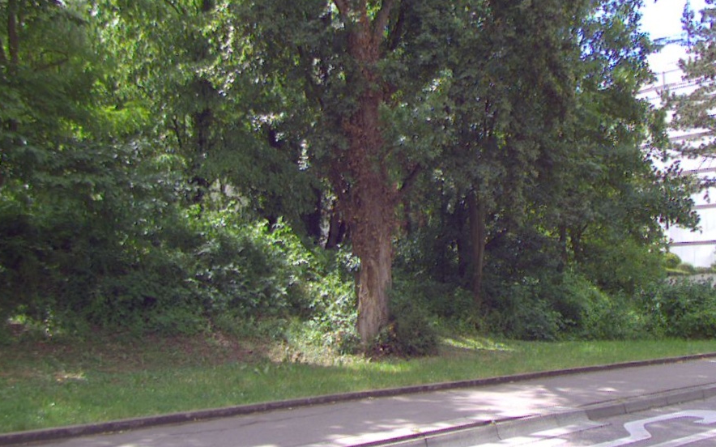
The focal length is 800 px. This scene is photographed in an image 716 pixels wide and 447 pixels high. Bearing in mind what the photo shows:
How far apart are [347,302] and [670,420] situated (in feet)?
24.2

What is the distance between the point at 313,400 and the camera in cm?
867

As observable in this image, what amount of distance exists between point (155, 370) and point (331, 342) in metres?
3.60

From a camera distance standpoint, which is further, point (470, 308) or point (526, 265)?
point (526, 265)

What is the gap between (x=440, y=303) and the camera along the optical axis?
19.1 meters

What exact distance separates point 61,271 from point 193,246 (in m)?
2.68

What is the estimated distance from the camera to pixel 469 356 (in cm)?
1279

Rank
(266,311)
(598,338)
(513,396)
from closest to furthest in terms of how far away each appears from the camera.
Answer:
(513,396) < (266,311) < (598,338)

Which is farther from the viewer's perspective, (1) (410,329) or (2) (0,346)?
(1) (410,329)

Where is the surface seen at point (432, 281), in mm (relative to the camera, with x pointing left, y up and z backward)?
(-1968, -1495, -21490)

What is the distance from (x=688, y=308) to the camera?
21553 mm

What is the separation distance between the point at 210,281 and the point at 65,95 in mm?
4070

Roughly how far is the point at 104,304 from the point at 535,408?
7642 mm

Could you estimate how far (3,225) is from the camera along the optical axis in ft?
47.8

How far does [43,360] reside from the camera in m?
10.8

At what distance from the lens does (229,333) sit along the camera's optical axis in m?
13.5

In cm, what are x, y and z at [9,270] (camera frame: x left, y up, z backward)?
(569, -73, -1289)

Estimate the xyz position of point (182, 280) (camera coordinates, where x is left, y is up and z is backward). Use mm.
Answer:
(3206, -1006, -14511)

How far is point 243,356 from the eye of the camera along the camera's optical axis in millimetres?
12616

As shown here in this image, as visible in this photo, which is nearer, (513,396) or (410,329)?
(513,396)

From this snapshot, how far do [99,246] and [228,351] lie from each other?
362cm

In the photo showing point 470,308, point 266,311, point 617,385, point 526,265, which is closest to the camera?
point 617,385

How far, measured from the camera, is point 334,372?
422 inches
